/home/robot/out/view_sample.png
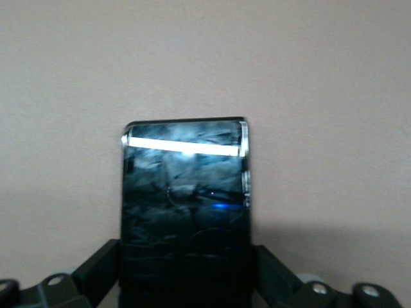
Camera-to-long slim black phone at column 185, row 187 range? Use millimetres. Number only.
135

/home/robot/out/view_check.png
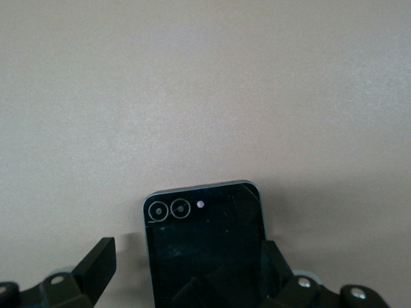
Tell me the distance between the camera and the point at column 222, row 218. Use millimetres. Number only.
156

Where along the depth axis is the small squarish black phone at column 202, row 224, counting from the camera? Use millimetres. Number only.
155

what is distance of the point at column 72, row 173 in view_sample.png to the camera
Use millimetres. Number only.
153

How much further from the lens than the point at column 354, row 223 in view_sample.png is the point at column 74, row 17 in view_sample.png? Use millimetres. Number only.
26

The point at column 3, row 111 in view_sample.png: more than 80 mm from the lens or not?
yes

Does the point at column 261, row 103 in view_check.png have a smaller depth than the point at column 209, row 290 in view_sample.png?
no

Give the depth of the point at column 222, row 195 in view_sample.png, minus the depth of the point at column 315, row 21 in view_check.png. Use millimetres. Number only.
-37

